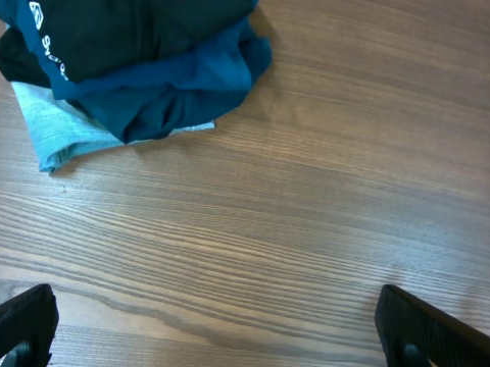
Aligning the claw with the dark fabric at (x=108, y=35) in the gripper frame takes 10.2cm to the left and 6.2cm up.
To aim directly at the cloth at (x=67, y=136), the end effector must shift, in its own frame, down.
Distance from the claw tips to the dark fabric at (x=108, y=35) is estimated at 28.9cm.
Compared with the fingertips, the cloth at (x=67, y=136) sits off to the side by 18.2cm to the left.
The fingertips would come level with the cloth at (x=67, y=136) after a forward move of 31.0cm.
